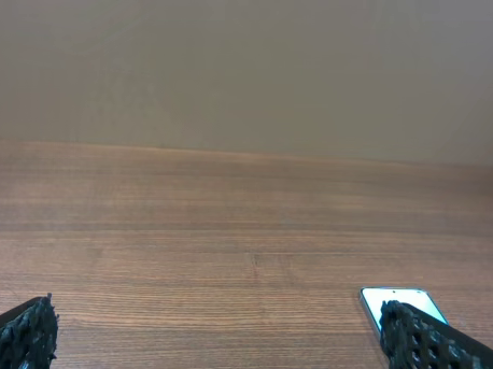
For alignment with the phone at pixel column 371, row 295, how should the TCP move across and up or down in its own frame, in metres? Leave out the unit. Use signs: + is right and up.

(0.145, -0.168)

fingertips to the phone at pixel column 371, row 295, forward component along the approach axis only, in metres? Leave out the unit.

0.194

